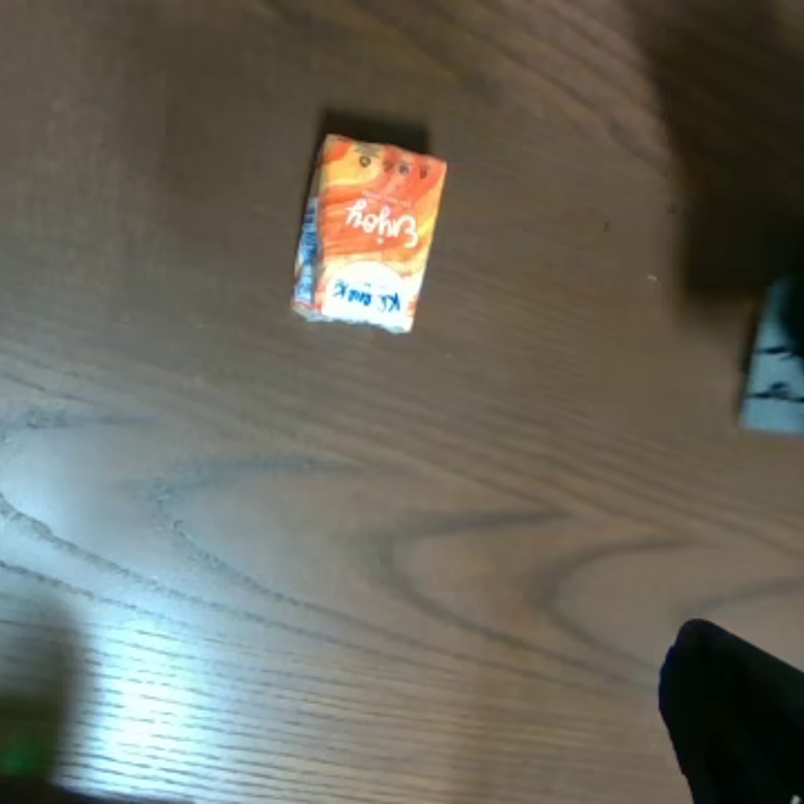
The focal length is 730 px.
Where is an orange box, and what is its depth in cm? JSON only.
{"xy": [376, 193], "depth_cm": 29.7}
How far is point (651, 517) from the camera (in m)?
0.39
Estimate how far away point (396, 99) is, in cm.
32.6
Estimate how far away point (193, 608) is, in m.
0.34
